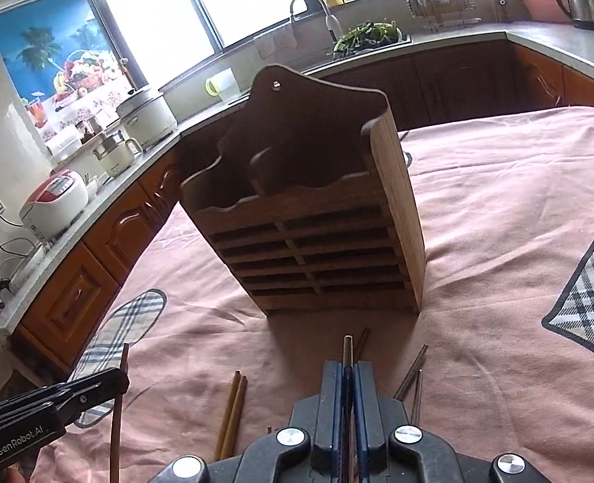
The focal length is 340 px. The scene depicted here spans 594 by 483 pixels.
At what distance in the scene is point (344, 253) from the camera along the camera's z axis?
217mm

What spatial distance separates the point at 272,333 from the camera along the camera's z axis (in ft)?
0.90

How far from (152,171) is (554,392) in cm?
146.1

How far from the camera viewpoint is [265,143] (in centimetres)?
24.7

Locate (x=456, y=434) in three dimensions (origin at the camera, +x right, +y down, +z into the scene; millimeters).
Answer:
(86, 105, 148)

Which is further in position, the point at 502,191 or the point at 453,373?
the point at 502,191

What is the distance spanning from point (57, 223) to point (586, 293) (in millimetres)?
1458

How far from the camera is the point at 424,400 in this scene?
0.17m

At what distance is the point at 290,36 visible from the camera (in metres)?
1.54

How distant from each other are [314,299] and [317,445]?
18.8cm

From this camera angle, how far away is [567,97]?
21.33 inches

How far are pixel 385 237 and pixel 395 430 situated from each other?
0.14m

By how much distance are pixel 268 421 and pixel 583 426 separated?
0.661ft

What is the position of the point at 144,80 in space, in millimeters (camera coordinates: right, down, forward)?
(-1140, -1194, 2085)

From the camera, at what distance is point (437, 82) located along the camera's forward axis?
3.419ft

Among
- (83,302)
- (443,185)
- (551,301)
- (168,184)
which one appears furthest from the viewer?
(168,184)

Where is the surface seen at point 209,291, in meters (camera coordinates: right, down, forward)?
(-0.098, 0.054, 0.365)

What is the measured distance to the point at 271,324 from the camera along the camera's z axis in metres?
0.28

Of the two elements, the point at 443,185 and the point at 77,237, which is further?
the point at 77,237

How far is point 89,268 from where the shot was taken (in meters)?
1.00

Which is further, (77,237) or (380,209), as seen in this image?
(77,237)

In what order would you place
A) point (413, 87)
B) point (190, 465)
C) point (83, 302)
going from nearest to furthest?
point (190, 465) → point (83, 302) → point (413, 87)

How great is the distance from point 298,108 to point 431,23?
56.65 inches
